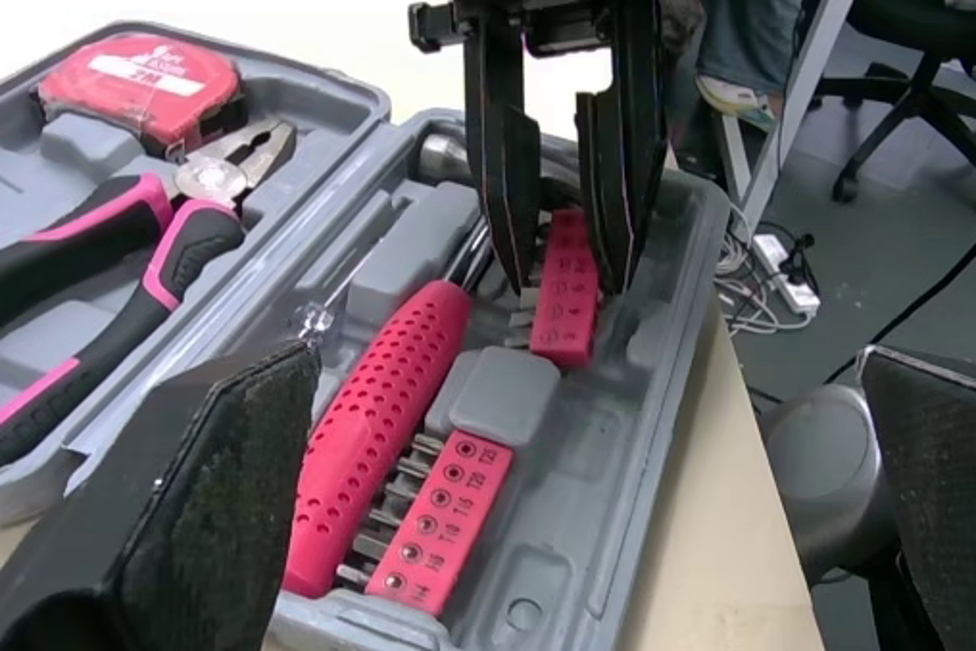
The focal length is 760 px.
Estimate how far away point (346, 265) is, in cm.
23.9
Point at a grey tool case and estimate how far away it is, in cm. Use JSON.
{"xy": [350, 214], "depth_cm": 24.7}
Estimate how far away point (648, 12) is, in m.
0.200
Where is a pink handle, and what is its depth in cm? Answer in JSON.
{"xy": [375, 411], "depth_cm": 18.9}
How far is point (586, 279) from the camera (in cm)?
23.0
